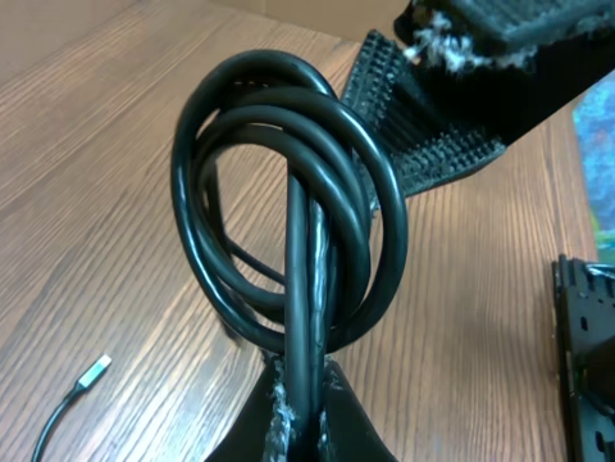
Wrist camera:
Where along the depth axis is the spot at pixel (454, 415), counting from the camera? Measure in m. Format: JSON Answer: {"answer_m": 0.351}
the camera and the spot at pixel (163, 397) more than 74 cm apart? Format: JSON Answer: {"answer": false}
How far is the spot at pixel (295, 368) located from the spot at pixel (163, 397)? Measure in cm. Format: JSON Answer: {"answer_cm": 30.5}
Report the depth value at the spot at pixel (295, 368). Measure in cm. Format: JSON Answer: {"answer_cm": 7.3}
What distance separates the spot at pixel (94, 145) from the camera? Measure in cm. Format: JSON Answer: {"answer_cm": 51.2}
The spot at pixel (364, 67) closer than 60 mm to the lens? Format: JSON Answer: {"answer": false}
